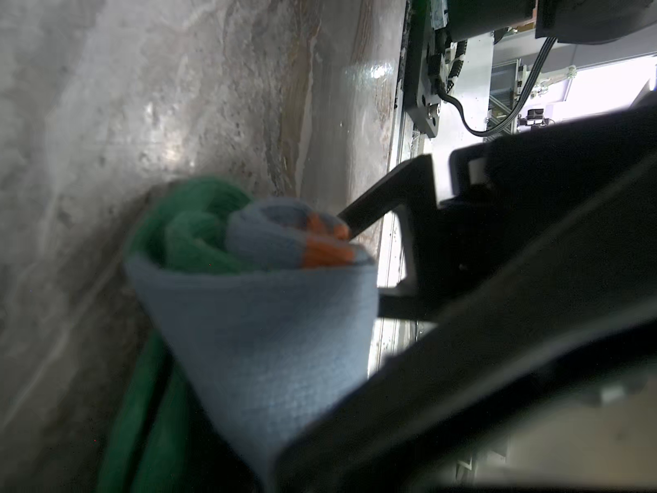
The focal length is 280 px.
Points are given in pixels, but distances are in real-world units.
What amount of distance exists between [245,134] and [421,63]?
0.169 m

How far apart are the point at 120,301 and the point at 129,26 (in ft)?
0.189

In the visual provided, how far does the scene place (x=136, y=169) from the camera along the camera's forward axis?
0.059m

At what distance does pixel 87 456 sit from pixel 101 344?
0.075ft

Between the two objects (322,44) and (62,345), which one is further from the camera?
(322,44)

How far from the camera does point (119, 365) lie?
0.201ft

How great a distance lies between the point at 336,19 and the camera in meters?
0.122

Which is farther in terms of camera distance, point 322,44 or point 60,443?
point 322,44

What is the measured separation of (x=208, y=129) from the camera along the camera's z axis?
7.4 cm

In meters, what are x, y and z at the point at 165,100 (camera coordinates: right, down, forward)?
(-0.040, -0.034, 0.063)

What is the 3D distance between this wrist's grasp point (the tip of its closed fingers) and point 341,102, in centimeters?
11.8

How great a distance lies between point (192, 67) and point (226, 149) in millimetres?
21

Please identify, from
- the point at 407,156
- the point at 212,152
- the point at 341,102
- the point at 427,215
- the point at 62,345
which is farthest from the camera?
the point at 407,156

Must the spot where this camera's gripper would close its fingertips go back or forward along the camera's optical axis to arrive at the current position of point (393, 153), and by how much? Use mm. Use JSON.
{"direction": "forward", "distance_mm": 100}

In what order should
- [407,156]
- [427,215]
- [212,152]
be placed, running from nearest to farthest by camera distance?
[212,152] < [427,215] < [407,156]

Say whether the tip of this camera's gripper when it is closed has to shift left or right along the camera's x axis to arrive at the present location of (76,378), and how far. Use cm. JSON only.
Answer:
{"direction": "left", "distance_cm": 4.2}

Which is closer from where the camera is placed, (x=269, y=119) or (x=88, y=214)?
(x=88, y=214)

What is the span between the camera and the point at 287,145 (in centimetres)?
10.3

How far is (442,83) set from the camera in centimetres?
22.8

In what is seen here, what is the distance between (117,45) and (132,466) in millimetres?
86

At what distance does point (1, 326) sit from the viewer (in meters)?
0.044

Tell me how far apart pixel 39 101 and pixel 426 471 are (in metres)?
0.083

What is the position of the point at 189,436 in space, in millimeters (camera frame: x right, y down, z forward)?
(-31, 39, 60)

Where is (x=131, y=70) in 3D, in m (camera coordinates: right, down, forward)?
(-0.044, -0.037, 0.056)

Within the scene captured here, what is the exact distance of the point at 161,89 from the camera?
6.2cm

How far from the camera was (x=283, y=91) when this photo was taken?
0.098 metres

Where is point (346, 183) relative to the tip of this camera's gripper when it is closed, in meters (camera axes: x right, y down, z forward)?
(0.020, -0.077, 0.048)
